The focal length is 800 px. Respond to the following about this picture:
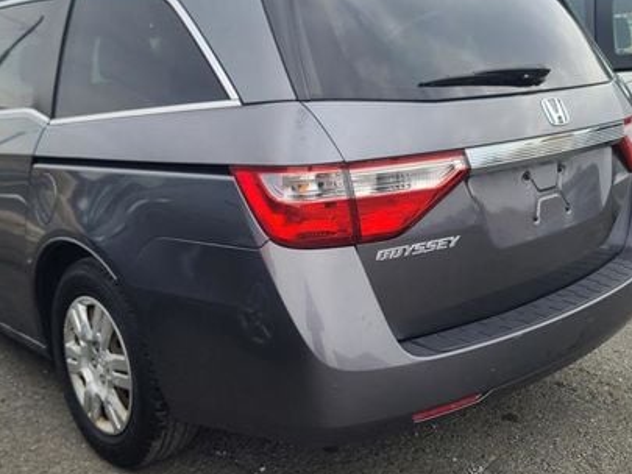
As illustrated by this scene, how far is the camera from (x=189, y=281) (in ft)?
7.52

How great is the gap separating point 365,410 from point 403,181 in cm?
63

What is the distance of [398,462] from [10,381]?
1.84 meters

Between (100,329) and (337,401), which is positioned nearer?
(337,401)

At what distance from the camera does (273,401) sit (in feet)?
7.32

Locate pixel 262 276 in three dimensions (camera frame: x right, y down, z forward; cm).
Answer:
(-14, 11, 213)

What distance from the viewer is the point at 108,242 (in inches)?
100

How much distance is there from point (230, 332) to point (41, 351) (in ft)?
4.37

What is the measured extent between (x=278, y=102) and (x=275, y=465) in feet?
4.64

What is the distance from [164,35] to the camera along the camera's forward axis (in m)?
2.55

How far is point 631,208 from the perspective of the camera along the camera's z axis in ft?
10.5

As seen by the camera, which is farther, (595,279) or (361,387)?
(595,279)

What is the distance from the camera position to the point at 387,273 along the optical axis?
221 centimetres

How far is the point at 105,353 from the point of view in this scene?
9.11 ft

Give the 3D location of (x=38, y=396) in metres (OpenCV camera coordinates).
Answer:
(-1.22, 0.70, 3.46)

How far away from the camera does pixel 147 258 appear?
94.7 inches

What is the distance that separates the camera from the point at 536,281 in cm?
264

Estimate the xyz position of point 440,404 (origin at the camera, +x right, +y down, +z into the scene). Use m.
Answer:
(0.35, 0.47, 2.32)

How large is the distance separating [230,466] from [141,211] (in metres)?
1.05

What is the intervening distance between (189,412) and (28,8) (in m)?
1.86

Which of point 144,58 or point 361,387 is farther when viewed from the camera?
point 144,58
